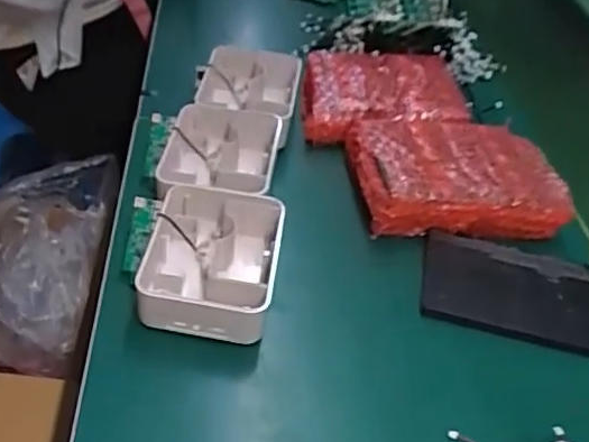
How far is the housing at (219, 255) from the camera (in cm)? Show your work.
Opposite edges: (218, 188), (191, 335)
Actual size ≈ 11.9 cm
Size in the image = sqrt((218 - 191)^2 + (335 - 188)^2) = 149 px
Focal length ≈ 640 px
Depth = focal length * actual size / size in the image = 640 * 11.9 / 149 = 51.1 cm
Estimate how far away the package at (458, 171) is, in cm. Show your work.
Opposite edges: (352, 174), (562, 179)
Actual size ≈ 20.0 cm
Size in the image = sqrt((562 - 352)^2 + (179 - 174)^2) = 210 px
Depth = focal length * actual size / size in the image = 640 * 20.0 / 210 = 61.0 cm
